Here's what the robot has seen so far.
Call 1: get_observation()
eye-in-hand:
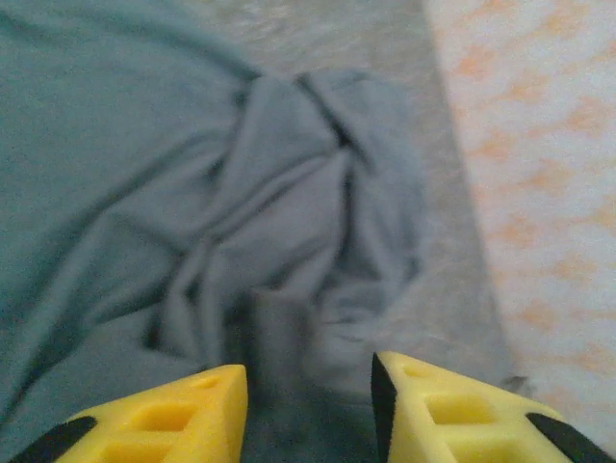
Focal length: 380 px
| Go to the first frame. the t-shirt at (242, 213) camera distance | 28 centimeters. |
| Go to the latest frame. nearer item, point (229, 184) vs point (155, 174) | Point (155, 174). |
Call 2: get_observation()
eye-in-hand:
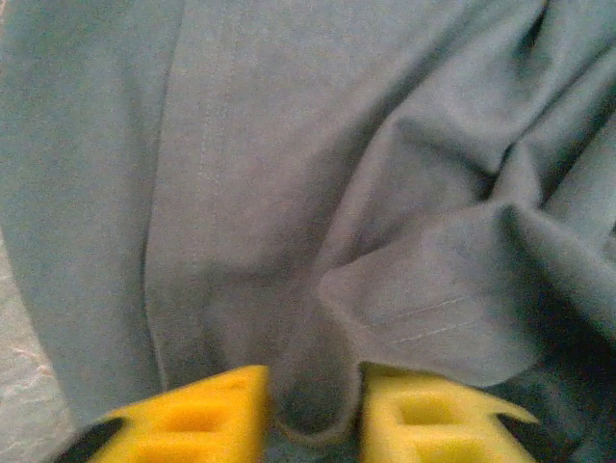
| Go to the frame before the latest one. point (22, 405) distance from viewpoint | 17 centimeters. |
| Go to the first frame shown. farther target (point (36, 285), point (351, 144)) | Point (351, 144). |
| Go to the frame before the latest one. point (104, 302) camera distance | 20 centimeters. |
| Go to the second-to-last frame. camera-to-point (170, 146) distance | 25 centimeters. |
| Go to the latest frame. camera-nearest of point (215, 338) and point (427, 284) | Point (427, 284). |
